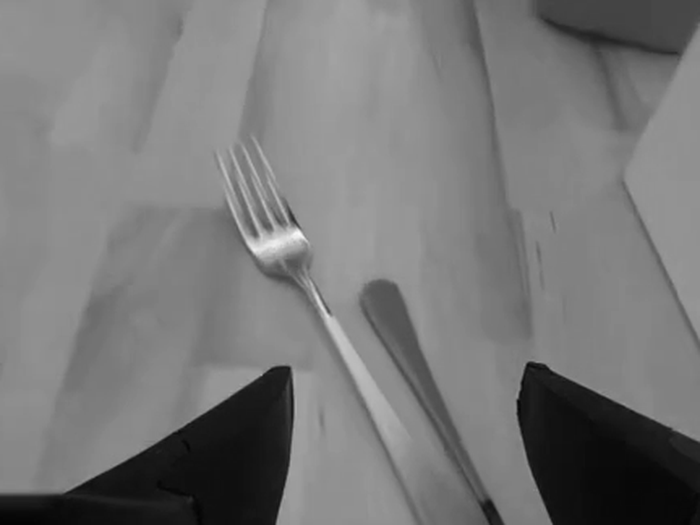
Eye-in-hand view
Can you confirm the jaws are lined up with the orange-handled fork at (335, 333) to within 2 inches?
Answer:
yes
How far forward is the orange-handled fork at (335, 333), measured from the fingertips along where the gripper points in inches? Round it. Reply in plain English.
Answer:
The axial distance from the jaws to the orange-handled fork at (335, 333) is 4 inches.
